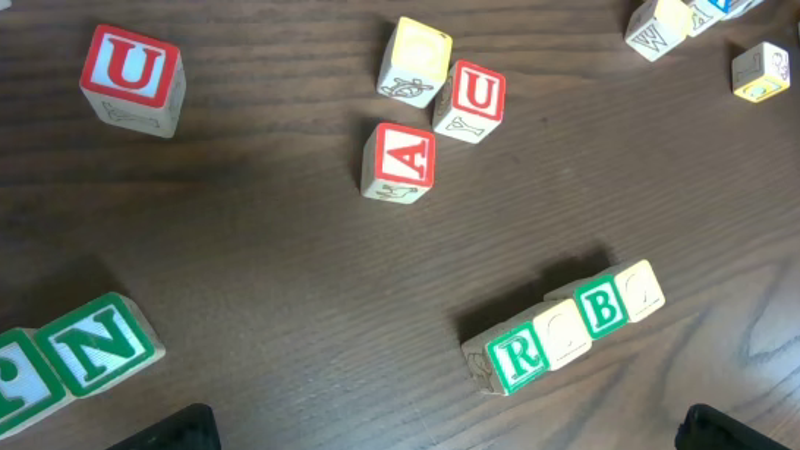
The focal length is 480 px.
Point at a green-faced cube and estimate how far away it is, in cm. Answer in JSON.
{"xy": [100, 343], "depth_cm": 17.3}
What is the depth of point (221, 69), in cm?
23.7
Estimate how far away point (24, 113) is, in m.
0.202
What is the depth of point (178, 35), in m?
0.232
